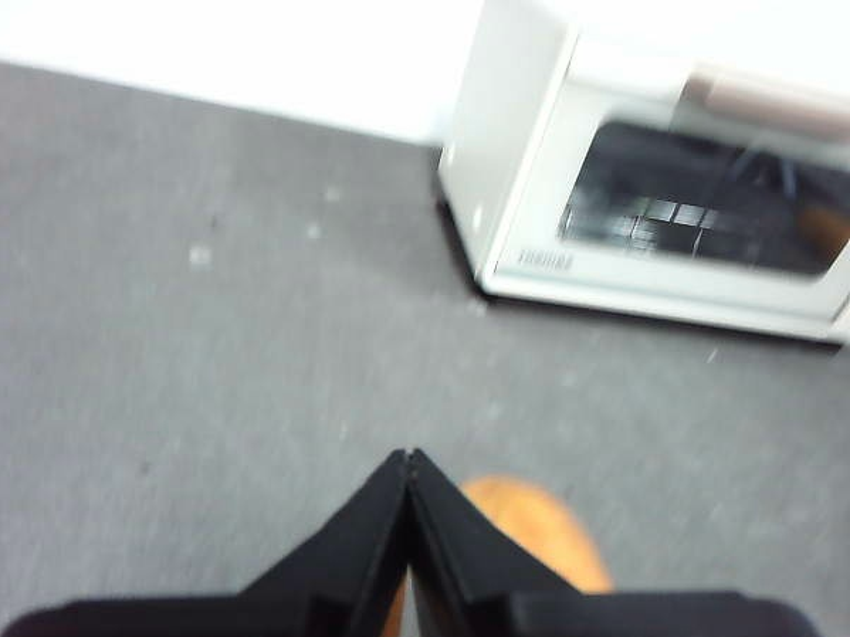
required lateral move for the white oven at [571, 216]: Right
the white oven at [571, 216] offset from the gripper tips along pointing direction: 34 centimeters
